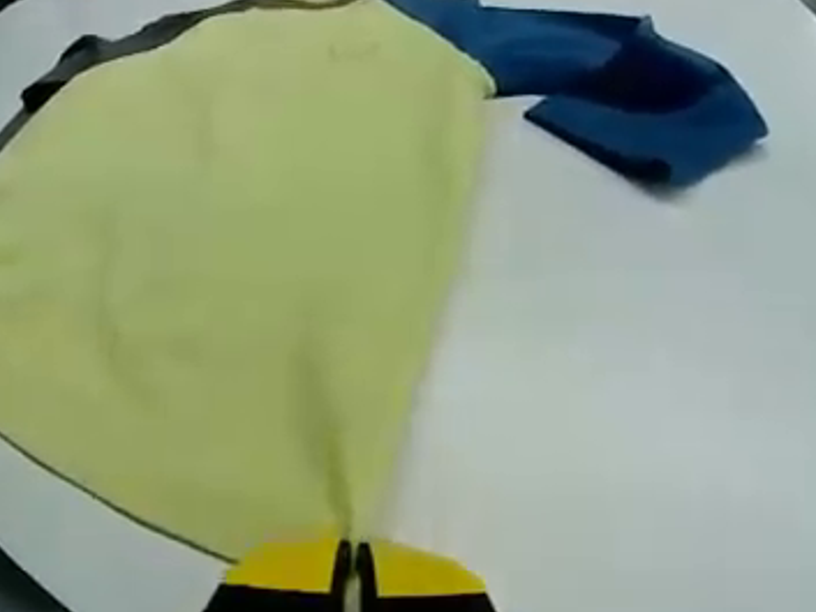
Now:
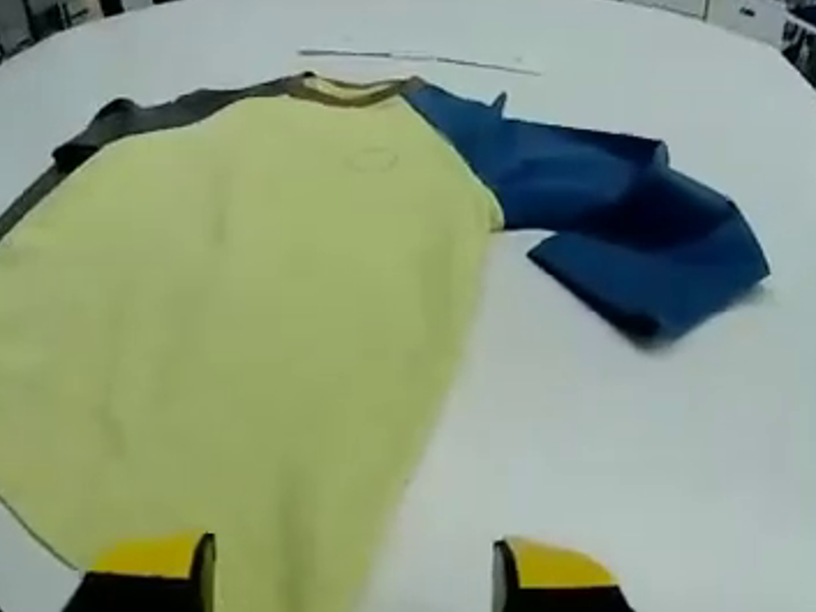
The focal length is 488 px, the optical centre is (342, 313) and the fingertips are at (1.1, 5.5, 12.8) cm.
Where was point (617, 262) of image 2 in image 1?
[616, 120]
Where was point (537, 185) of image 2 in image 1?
[525, 58]
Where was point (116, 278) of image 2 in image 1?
[98, 191]
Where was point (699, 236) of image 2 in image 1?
[693, 98]
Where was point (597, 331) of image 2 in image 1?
[604, 180]
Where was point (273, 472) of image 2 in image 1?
[287, 347]
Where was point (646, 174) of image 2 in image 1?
[633, 42]
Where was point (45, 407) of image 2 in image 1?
[33, 327]
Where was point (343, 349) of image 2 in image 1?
[346, 219]
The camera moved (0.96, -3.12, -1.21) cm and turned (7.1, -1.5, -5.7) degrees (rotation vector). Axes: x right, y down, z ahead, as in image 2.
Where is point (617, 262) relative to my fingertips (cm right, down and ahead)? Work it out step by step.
Same point in image 1: (616, 120)
Lens distortion: too large to triangulate
Estimated depth ≈ 22.6 cm
Right of the camera ≈ 14.4 cm
Down from the camera ≈ -2.7 cm
From the fingertips = (right, down, depth) - fingertips = (14.4, -2.7, 22.6) - (1.1, 5.5, 12.8) = (13.3, -8.2, 9.8) cm
Between the fingers? no
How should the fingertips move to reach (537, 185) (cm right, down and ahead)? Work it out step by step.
Same point in image 1: (525, 58)
Lens distortion: too large to triangulate
Estimated depth ≈ 27.1 cm
Right of the camera ≈ 11.8 cm
Down from the camera ≈ -7.7 cm
From the fingertips = (right, down, depth) - fingertips = (11.8, -7.7, 27.1) - (1.1, 5.5, 12.8) = (10.7, -13.2, 14.3) cm
Between the fingers? no
